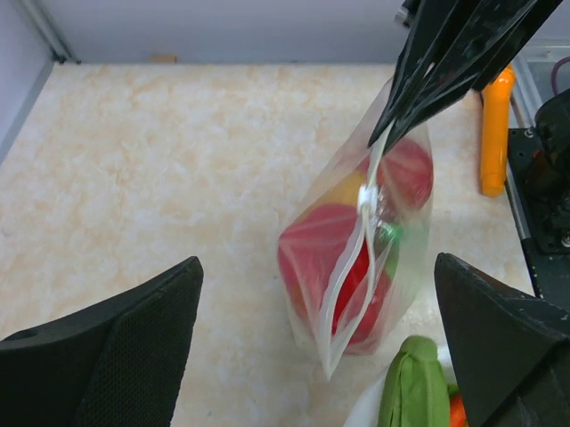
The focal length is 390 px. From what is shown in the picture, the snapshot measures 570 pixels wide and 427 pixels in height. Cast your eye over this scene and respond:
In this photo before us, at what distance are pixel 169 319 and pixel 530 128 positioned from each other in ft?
1.94

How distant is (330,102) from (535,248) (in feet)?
1.16

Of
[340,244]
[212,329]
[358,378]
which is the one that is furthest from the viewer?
[212,329]

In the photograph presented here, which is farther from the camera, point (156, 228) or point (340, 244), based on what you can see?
point (156, 228)

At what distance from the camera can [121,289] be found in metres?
0.47

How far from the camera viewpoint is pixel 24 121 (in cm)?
62.4

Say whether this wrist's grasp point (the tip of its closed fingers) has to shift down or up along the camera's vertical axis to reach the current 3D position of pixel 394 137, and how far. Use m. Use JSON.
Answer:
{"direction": "up", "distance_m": 0.065}

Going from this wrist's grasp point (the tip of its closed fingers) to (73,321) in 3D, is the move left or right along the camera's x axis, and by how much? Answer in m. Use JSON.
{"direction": "left", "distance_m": 0.061}

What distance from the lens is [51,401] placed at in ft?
0.23

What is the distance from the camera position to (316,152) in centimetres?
54.7

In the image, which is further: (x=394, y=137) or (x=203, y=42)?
(x=203, y=42)

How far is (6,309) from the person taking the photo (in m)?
0.47

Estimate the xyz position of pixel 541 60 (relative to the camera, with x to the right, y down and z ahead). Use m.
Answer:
(0.434, -0.260, 0.610)

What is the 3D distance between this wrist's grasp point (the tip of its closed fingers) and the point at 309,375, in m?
0.29

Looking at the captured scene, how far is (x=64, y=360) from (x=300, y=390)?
361mm

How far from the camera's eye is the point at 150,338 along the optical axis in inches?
4.16

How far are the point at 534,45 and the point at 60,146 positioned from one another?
788mm

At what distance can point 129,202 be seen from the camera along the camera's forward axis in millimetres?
528

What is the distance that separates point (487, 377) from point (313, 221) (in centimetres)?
16.4

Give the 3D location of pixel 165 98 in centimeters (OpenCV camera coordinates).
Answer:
(-18.7, -18.2, 62.4)

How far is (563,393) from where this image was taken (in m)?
0.07

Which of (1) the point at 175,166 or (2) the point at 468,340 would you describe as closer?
(2) the point at 468,340

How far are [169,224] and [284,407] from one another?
26.1cm

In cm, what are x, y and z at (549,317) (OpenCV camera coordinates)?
(5.9, 2.3, 8.1)

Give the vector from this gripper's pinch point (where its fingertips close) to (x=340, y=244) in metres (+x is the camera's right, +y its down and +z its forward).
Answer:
(0.018, -0.002, 0.070)

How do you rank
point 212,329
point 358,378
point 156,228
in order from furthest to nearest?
point 156,228
point 212,329
point 358,378

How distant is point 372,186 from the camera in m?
0.20
